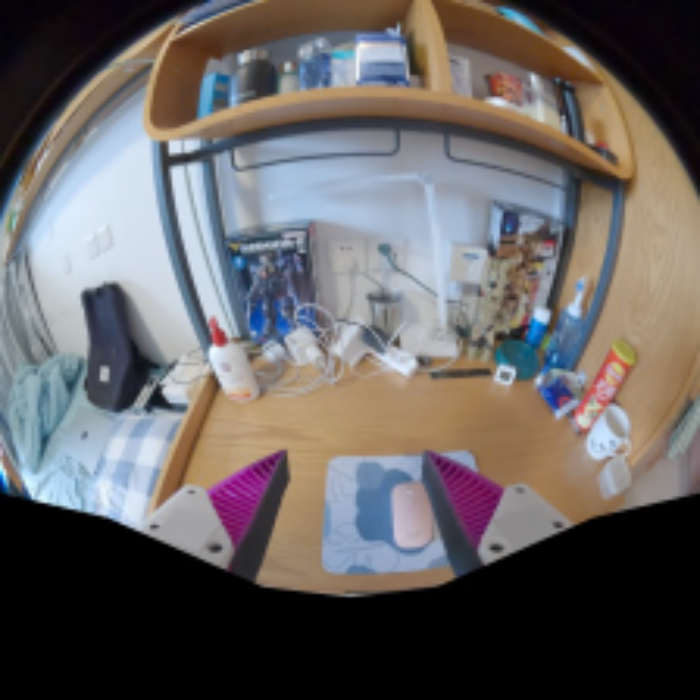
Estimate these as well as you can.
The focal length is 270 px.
How much is the distance from point x=289, y=245 to point x=426, y=410 in m? -> around 0.448 metres
What distance is point x=232, y=370 from the camera at in m? -> around 0.512 metres
In the actual world, point x=342, y=207 is how far from point x=232, y=370 in m? -> around 0.427 metres
